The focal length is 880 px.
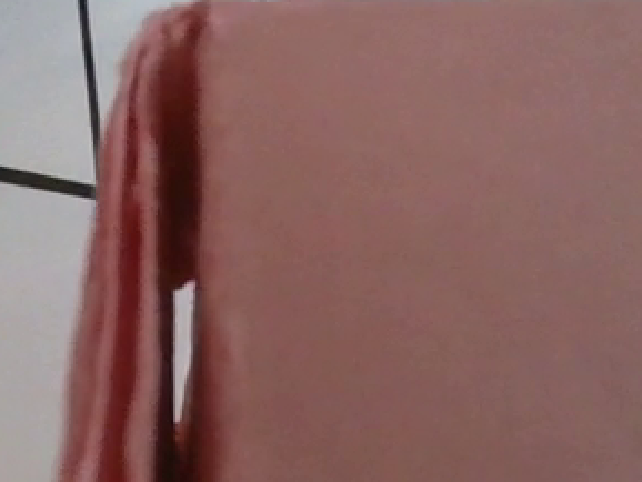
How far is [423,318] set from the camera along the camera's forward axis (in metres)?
0.08

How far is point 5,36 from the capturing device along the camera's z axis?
8.14 inches

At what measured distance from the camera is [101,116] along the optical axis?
0.762 ft

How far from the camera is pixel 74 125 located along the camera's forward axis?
22.2 centimetres

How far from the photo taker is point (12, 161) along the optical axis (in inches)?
7.86
